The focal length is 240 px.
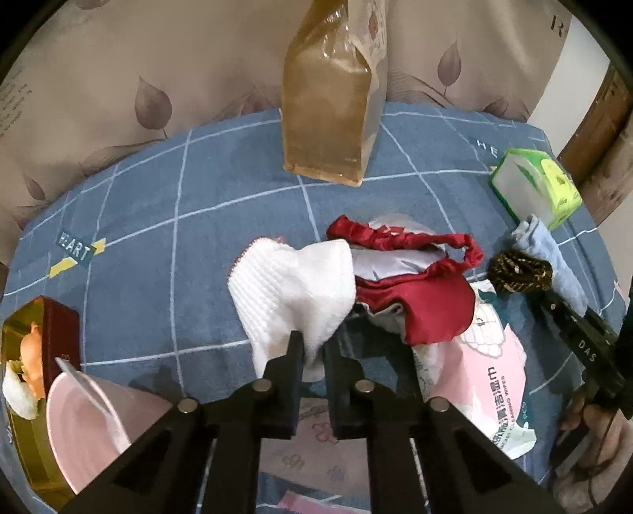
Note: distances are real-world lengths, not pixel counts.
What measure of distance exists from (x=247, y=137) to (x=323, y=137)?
0.406ft

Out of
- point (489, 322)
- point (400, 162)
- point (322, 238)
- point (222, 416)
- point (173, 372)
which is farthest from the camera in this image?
point (400, 162)

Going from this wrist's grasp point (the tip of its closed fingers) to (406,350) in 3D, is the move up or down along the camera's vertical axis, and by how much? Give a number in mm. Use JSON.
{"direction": "down", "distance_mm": 20}

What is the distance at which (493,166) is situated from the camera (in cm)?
24.3

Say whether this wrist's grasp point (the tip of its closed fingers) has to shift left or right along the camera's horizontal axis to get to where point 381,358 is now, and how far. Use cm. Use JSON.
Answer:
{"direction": "right", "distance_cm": 4.8}

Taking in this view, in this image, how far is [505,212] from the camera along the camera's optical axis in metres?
0.212

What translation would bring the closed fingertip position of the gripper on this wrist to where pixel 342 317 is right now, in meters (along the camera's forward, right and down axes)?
(-0.013, 0.015, -0.013)

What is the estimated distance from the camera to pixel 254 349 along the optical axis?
138 mm

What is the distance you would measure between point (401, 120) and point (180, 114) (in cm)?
30.5

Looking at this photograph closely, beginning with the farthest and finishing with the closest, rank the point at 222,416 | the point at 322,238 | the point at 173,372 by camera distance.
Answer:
the point at 322,238, the point at 173,372, the point at 222,416

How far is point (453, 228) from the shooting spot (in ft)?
0.652

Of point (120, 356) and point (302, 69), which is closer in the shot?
point (302, 69)

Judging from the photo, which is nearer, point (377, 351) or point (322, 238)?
point (377, 351)

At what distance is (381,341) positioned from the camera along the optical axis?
6.30 inches

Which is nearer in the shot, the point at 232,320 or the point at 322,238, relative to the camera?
the point at 232,320

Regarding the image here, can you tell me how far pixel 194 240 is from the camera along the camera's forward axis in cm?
19.3

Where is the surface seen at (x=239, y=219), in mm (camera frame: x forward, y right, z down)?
(202, -64, -46)

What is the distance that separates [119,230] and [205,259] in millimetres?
129

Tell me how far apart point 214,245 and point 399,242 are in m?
0.145

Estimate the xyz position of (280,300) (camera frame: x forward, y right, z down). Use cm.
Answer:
(12.9, -1.7, 1.5)

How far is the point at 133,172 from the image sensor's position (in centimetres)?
23.7

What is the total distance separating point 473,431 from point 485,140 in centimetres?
40.3

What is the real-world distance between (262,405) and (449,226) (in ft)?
0.701

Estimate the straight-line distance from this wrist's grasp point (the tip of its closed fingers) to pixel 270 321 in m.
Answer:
0.024

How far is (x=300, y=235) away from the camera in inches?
7.69

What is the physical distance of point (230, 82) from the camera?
0.230m

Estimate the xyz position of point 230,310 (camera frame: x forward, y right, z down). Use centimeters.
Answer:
(16.9, -5.9, 2.7)
